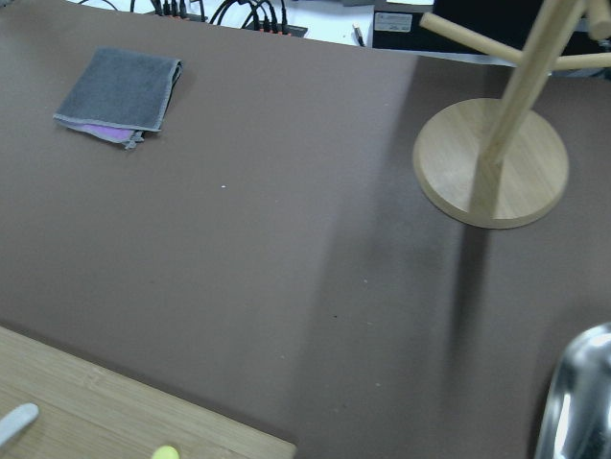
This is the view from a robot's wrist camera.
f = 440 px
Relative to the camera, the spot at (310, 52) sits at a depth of 22 inches.
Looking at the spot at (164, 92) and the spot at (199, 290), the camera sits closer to the spot at (199, 290).
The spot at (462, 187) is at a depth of 17 inches.
